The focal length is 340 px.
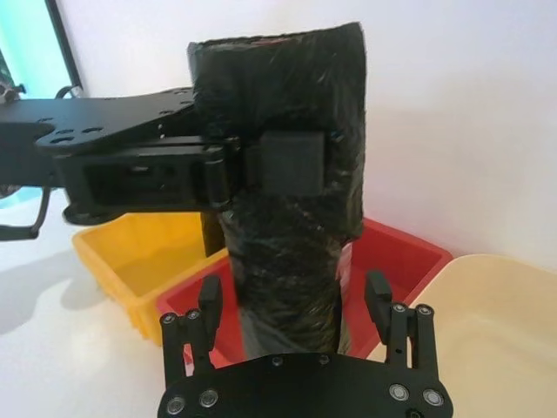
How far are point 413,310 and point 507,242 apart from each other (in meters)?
0.250

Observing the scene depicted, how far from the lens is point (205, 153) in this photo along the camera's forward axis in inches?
4.17

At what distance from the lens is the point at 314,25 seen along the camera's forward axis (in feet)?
1.189

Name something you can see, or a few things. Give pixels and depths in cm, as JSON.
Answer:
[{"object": "garbage bag", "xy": [287, 235], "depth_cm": 13.7}]

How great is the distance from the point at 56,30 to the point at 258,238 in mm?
848

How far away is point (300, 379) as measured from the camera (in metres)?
0.094

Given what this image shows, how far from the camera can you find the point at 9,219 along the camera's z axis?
557mm

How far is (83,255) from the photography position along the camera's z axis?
37.7 centimetres

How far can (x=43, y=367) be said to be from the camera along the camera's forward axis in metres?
0.337

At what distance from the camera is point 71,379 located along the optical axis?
0.325 meters

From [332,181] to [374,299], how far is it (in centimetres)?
5.8

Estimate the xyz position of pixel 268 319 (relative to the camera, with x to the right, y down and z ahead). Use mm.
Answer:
(-5, 47, 145)

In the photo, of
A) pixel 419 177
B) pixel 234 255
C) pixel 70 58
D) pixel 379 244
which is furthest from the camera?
pixel 70 58

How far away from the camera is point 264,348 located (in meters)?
0.156

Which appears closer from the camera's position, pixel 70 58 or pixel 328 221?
pixel 328 221

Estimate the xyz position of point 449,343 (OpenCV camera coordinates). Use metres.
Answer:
(0.164, 0.130, 0.328)

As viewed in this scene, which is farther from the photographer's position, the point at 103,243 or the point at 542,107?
the point at 103,243

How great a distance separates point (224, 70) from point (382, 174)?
1.013 feet
